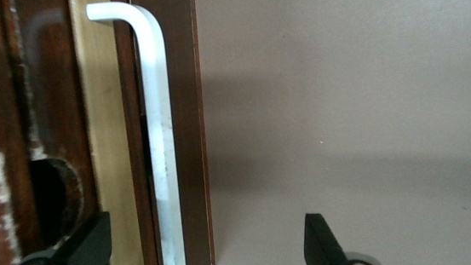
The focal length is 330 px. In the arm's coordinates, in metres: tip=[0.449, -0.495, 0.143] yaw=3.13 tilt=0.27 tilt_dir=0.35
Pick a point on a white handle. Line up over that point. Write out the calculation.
White handle: pixel (143, 22)
Spot straight below the gripper: (257, 144)
Offset right in the picture: about -0.026 m
Offset up in the picture: about 0.102 m
Picture right, in the arm's axes = (cos(yaw), sin(yaw)) = (cos(3.13), sin(3.13)) = (-1.000, 0.012)
Picture up, in the arm's axes = (-sin(yaw), cos(yaw)) = (-0.012, -1.000)
Move = offset right * picture right + offset up * picture up = -0.026 * (-1.000, 0.012) + 0.102 * (-0.012, -1.000) = (0.025, -0.102) m
Goal = tip + move = (0.449, -0.495) + (0.025, -0.102) = (0.474, -0.597) m
Distance to move = sqrt(0.025^2 + (-0.102)^2) = 0.105 m
Lined up before the move (within 0.02 m)? 0.105 >= 0.02, so no
